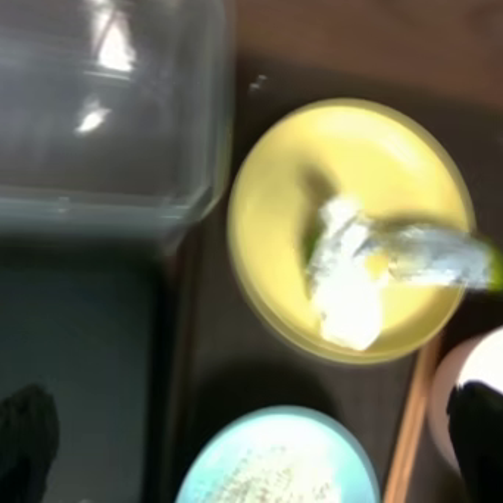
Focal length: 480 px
> To grab the yellow plate near x=346, y=149, should the gripper move toward the left or right side of the image?
(a) left (b) right
(b) right
> Would the NumPy slice img[:, img.shape[1] // 2:] include the part of the yellow plate near x=346, y=149?
(a) no (b) yes
(b) yes
